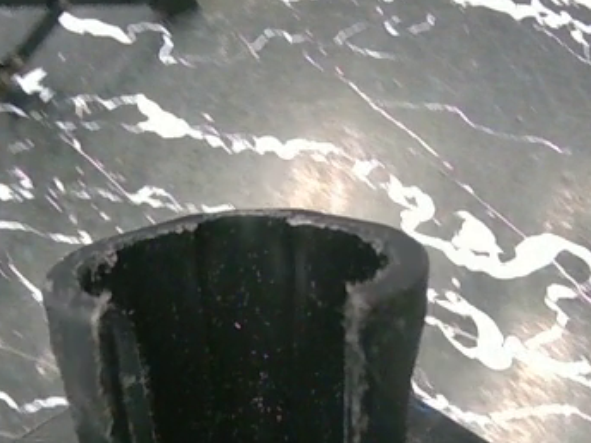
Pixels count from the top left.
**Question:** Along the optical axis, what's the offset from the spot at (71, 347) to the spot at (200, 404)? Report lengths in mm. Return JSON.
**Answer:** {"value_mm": 36}

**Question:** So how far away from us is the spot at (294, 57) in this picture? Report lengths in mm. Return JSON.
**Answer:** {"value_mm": 331}

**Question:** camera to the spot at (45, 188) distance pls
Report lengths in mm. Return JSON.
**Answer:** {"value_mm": 321}

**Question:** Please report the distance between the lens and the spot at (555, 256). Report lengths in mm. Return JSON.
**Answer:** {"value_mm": 305}

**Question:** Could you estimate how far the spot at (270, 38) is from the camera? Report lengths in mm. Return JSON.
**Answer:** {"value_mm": 334}

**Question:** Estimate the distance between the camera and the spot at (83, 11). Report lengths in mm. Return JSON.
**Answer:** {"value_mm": 342}

